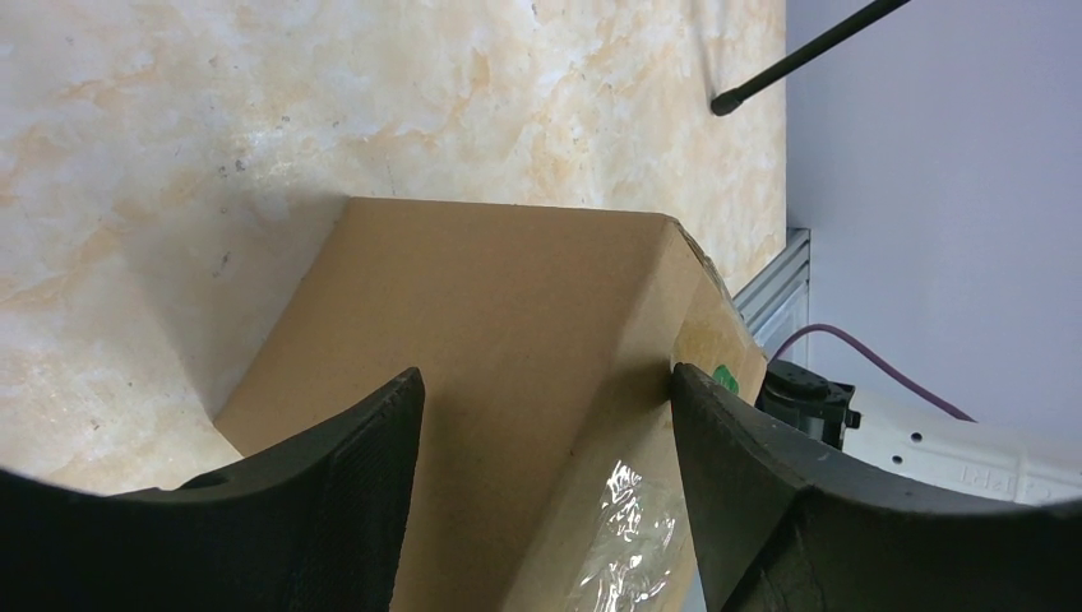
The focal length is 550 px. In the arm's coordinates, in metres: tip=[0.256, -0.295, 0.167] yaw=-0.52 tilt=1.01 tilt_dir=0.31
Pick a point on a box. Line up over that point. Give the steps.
Box: at (542, 305)
Going straight down, the gripper lands at: (304, 303)
Gap right in the image: about -0.002 m
Gap up in the image: about 0.020 m
Image right, in the arm's axes = (cos(yaw), sin(yaw)) = (cos(-0.52), sin(-0.52)) = (0.868, -0.497)
Image up, in the arm's axes = (-sin(yaw), cos(yaw)) = (0.497, 0.868)
Move = gap right * image right + gap up * image up = -0.002 * (0.868, -0.497) + 0.020 * (0.497, 0.868) = (0.008, 0.018) m
Target = tip + move = (0.256, -0.295) + (0.008, 0.018) = (0.264, -0.277) m
Distance to move = sqrt(0.008^2 + 0.018^2) = 0.01970 m
Already lined up (within 0.02 m)? 0.01970 < 0.02, so yes
